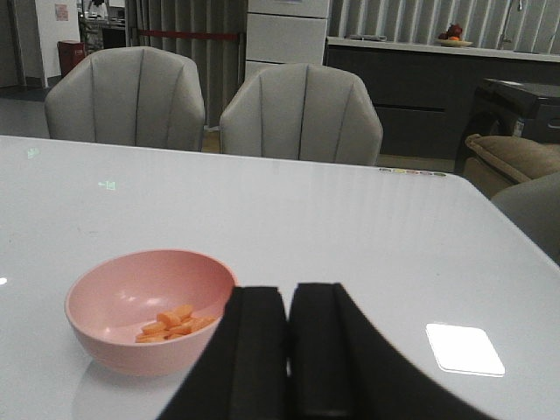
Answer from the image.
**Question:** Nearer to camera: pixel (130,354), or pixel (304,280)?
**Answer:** pixel (130,354)

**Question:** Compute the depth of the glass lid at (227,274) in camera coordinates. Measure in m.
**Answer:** not in the image

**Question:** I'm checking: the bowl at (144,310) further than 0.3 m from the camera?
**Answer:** yes

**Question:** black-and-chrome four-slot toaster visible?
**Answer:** no

